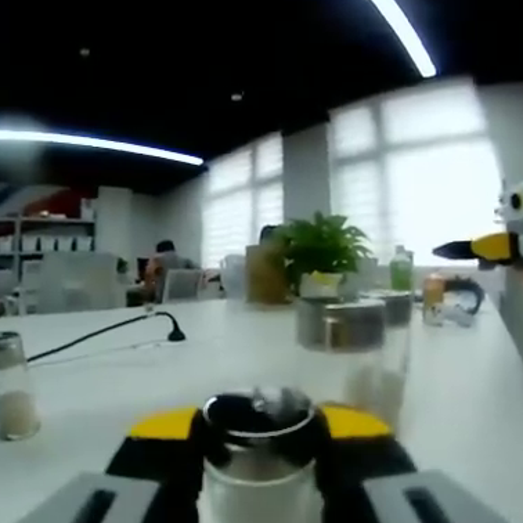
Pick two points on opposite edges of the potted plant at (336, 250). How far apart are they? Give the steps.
True span ≈ 31.1 cm
Opposite edges: (286, 262), (364, 245)
Span in pixels = √((364 − 286)² + (262 − 245)²) = 80 px
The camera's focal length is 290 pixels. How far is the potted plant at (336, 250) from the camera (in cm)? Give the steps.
Distance from the camera = focal length × true span / span in pixels = 290 × 31.1 / 80 = 112.7 cm
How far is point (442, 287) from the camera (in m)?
0.702
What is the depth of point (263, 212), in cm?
364.5
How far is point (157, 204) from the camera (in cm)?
560.4
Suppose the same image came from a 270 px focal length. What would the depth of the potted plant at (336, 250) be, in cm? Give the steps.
Distance from the camera = focal length × true span / span in pixels = 270 × 31.1 / 80 = 105.0 cm
